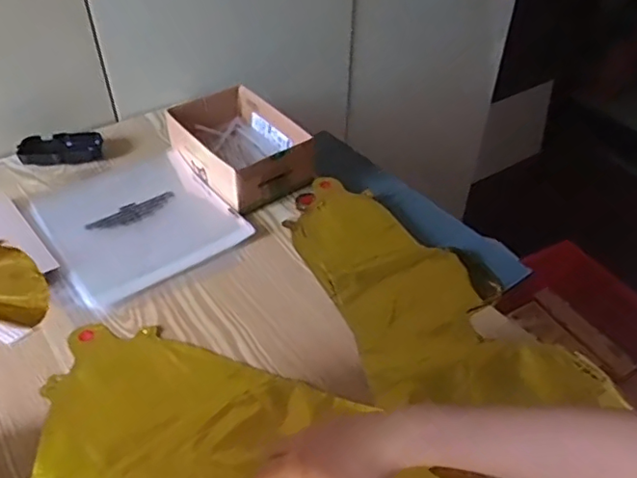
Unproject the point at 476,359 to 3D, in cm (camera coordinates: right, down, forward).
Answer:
(16.3, 12.6, 59.1)

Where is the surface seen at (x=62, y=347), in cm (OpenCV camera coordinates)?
(-26.1, 11.1, 58.0)

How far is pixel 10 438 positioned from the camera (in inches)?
19.70

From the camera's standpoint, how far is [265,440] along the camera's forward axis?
1.640 feet

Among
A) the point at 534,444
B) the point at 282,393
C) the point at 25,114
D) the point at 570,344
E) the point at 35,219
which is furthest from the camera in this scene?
the point at 570,344

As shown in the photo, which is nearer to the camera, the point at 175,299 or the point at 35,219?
the point at 175,299

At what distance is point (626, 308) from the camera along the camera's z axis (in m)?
1.057

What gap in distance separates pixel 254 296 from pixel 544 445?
1.148 feet

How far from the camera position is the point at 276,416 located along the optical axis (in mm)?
520

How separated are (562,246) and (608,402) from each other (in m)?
0.632

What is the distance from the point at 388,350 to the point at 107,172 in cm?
47.4

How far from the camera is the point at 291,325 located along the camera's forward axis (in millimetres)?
612

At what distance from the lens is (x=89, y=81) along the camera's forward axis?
2.868ft

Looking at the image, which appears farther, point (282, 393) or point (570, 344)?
point (570, 344)

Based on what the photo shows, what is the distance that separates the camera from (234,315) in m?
0.618

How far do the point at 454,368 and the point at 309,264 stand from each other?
0.672ft

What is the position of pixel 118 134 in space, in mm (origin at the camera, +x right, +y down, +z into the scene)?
(-313, -162, 901)

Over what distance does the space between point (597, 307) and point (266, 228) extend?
0.733m

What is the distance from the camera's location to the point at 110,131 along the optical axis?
0.908 metres

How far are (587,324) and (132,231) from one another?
87.9 centimetres

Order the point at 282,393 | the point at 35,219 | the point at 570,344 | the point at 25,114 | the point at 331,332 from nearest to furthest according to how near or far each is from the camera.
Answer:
the point at 282,393, the point at 331,332, the point at 35,219, the point at 25,114, the point at 570,344

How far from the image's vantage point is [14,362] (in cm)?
56.4

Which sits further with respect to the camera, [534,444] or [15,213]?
[15,213]
